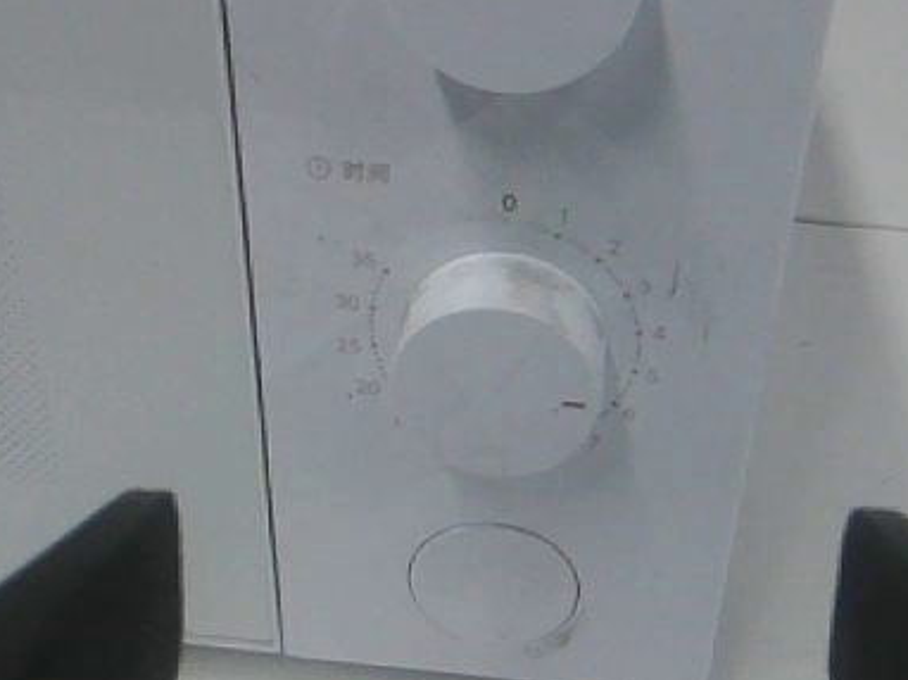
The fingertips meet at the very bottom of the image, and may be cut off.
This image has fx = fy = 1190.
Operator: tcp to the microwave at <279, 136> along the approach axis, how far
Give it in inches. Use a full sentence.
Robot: Along the tool axis, the microwave at <279, 136> sits beyond the tool tip by 3.7 inches.
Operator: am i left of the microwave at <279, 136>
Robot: no
